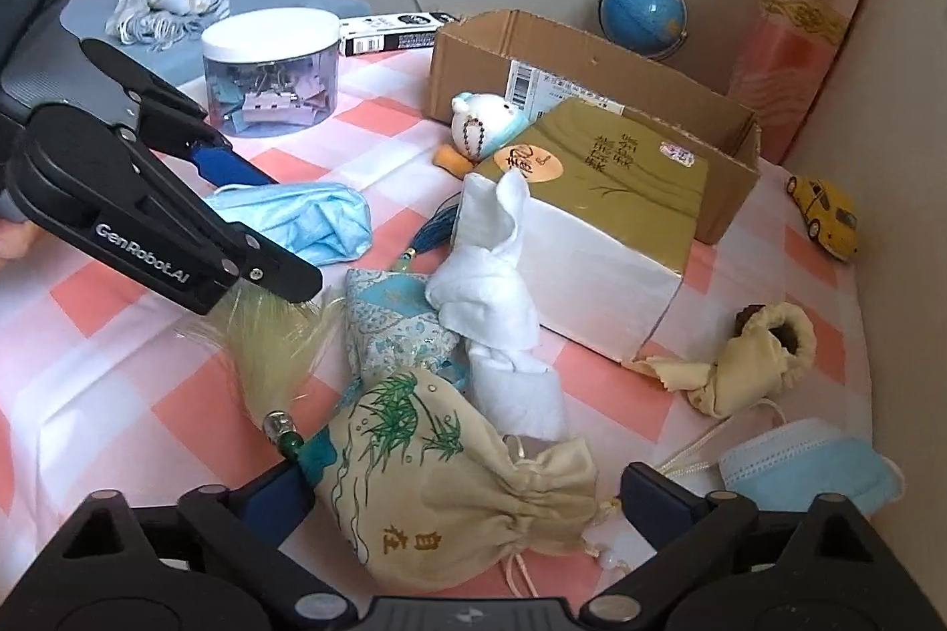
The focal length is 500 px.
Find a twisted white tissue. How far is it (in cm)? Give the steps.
Location: (480, 298)
Edges: (439, 319), (534, 304)
Span in the image = sqrt((534 - 439)^2 + (319 - 304)^2) = 96 px
Real span: about 3.6 cm
Depth = focal length * real span / span in the image = 500 * 3.6 / 96 = 18.8 cm
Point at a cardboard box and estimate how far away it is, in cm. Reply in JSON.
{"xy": [614, 204], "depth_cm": 19.4}
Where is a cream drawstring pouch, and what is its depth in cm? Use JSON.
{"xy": [421, 485], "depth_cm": 11.8}
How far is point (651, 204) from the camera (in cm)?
20.2
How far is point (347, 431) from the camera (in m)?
0.121
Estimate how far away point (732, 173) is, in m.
0.258
